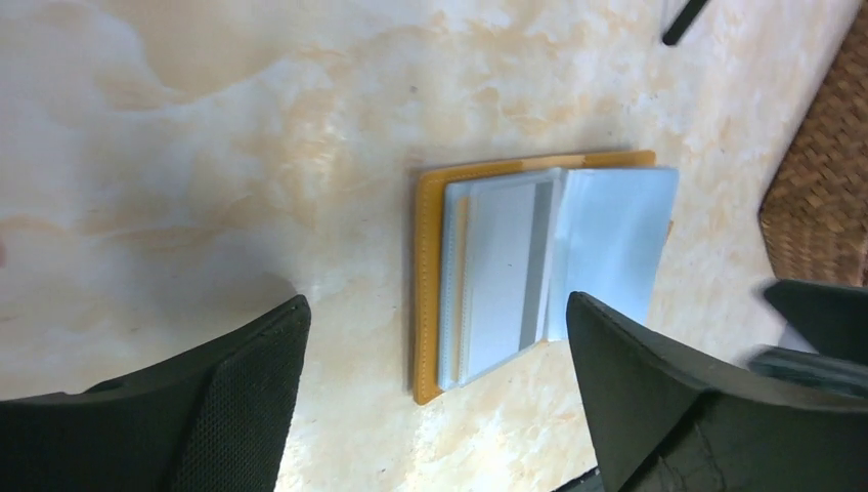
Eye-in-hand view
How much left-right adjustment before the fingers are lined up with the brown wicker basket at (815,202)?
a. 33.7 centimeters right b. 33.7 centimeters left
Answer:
a
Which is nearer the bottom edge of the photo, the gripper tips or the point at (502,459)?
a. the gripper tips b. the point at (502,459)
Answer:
b
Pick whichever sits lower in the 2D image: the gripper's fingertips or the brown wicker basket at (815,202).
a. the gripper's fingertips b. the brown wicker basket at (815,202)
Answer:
a
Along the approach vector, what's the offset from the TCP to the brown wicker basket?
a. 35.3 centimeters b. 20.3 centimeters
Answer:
b
